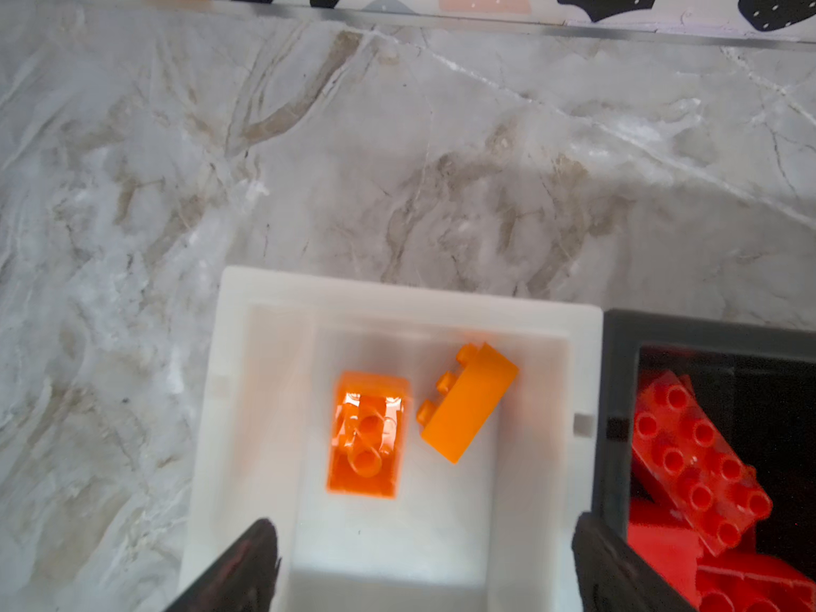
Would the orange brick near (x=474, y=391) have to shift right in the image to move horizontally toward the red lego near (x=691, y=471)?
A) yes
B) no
A)
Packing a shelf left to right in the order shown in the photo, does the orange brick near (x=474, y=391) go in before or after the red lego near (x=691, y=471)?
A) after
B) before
B)
